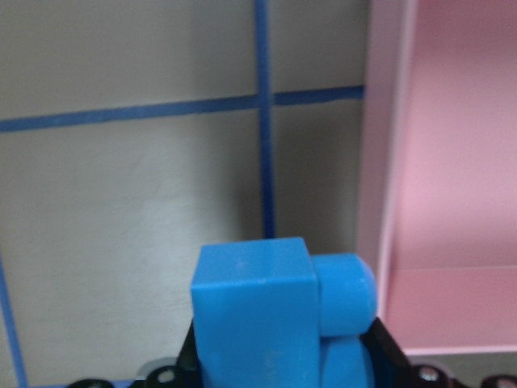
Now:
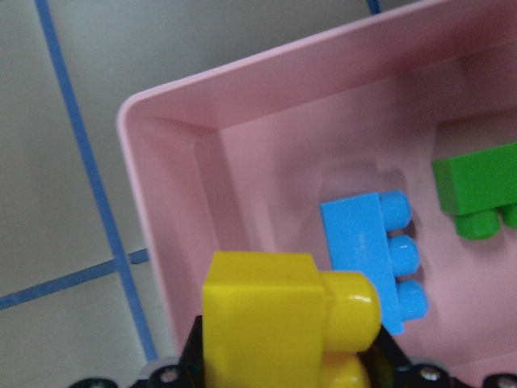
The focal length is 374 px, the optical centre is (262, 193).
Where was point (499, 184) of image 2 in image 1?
out of view
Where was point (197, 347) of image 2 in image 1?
on the gripper
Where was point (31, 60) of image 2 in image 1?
out of view
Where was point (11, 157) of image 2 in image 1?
out of view
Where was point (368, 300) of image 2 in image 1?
moved
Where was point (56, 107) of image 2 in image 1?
out of view
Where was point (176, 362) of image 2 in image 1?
on the gripper
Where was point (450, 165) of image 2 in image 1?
out of view
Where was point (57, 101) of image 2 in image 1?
out of view
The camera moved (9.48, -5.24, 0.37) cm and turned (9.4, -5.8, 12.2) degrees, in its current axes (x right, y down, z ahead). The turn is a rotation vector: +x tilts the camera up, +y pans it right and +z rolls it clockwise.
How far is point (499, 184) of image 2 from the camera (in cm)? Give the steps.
Match in image 1: out of view, so can't triangulate
Estimated depth ≈ 23.9 cm
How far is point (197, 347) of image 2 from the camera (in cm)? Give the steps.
Match in image 1: it moves with the camera, so can't triangulate
Estimated depth ≈ 12.7 cm
